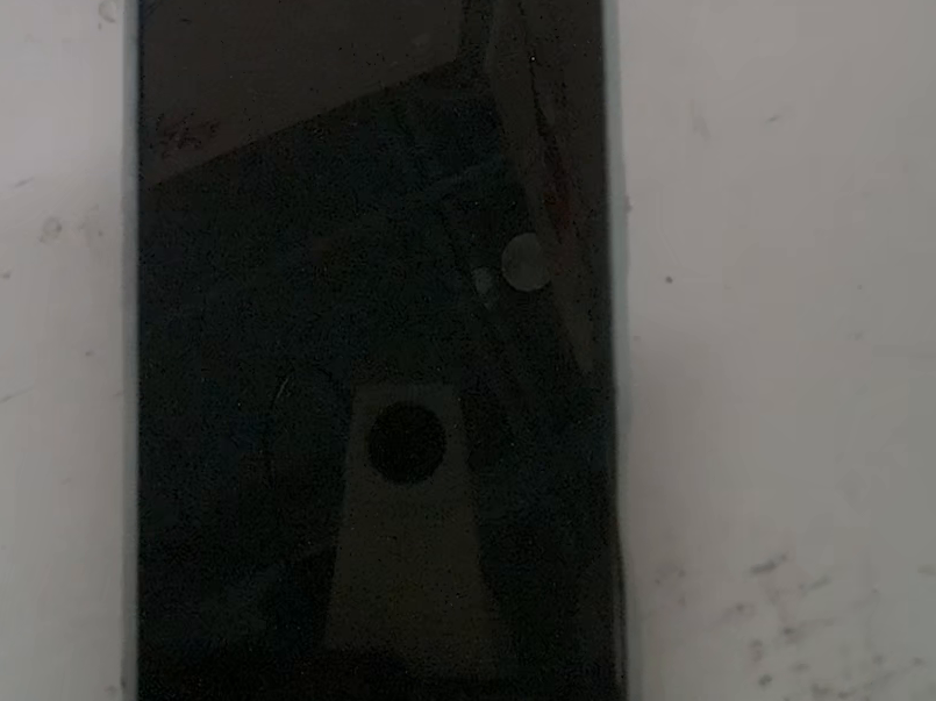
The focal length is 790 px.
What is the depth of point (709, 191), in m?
0.127
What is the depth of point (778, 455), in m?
0.124
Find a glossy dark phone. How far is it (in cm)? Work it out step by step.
Position in the image: (376, 606)
Opposite edges: (136, 367), (615, 367)
Apparent size = 615 - 136 = 479 px
Real size ≈ 7.0 cm
Depth = focal length · real size / apparent size = 790 · 7.0 / 479 = 11.5 cm
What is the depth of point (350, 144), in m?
0.118
